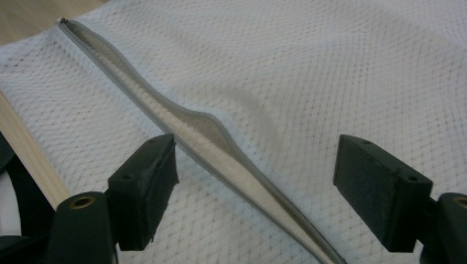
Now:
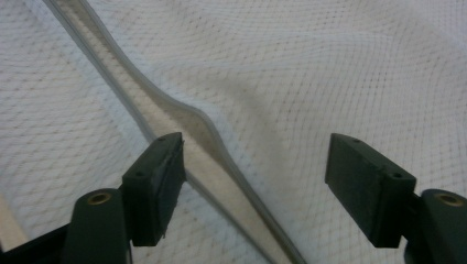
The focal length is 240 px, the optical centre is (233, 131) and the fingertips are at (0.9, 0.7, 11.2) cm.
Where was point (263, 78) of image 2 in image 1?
[257, 84]
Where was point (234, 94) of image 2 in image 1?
[235, 98]
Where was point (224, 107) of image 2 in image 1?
[229, 109]
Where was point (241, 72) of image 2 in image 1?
[240, 81]
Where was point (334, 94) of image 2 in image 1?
[320, 86]
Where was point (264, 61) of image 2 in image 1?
[258, 69]
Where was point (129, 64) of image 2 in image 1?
[151, 88]
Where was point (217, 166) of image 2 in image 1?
[230, 158]
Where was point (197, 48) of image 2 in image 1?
[203, 70]
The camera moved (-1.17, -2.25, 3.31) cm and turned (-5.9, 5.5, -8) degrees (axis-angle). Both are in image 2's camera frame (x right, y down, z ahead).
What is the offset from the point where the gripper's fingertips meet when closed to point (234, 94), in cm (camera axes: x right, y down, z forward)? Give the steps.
Same point in image 1: (235, 98)
Lens distortion: small
With the camera's turn undone = (235, 98) rotated by (5.9, -5.5, 8) degrees = (218, 71)
Shift in y = 71 - 94 = -23 px
Pixels from centre = 71 - 131 = -60 px
Depth = (focal length * move down - pixels from centre * move ahead) / shift = (240 * (-2.25) - (-60) * 3.31) / (-23) = (-540 - (-198.6)) / (-23) = -341.4 / (-23) = 14.8 cm
Right of the camera = (x - centre x) * depth / focal length = (234 - 233) * 14.8 / 240 = 0.1 cm
Down from the camera = (y - centre y) * depth / focal length = (94 - 131) * 14.8 / 240 = -2.3 cm
Offset = (right, down, depth) - fingertips = (0.1, -2.3, 14.8) - (0.9, 0.7, 11.2) = (-0.8, -3.0, 3.6) cm
Between the fingers? no
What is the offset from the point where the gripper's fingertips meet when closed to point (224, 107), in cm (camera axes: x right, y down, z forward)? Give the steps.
Same point in image 1: (229, 109)
Lens distortion: small
With the camera's turn undone = (229, 109) rotated by (5.9, -5.5, 8) degrees = (211, 82)
Shift in y = 82 - 107 = -25 px
Pixels from centre = 82 - 131 = -49 px
Depth = (focal length * move down - pixels from centre * move ahead) / shift = (240 * (-2.25) - (-49) * 3.31) / (-25) = (-540 - (-162.19)) / (-25) = -377.81 / (-25) = 15.1 cm
Right of the camera = (x - centre x) * depth / focal length = (224 - 233) * 15.1 / 240 = -0.6 cm
Down from the camera = (y - centre y) * depth / focal length = (107 - 131) * 15.1 / 240 = -1.5 cm
Offset = (right, down, depth) - fingertips = (-0.6, -1.5, 15.1) - (0.9, 0.7, 11.2) = (-1.5, -2.2, 3.9) cm
Between the fingers? no
